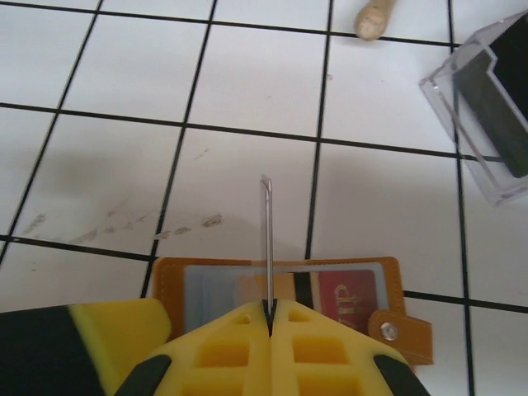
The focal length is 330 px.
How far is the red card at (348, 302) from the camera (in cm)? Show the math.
True size ~ 3.3 cm
Edges: (321, 304), (376, 301)
Size in the image = sqrt((376 - 321)**2 + (304 - 301)**2) = 55 px
Distance from the camera = focal length * true size / size in the image = 330 * 3.3 / 55 = 19.8 cm
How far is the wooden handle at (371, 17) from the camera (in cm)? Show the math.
True size ~ 2.1 cm
Edges: (359, 13), (388, 23)
Size in the image = sqrt((388 - 359)**2 + (23 - 13)**2) = 31 px
Distance from the camera = focal length * true size / size in the image = 330 * 2.1 / 31 = 22.4 cm
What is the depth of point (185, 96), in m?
0.250
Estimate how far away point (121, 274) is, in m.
0.208
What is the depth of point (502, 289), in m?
0.201
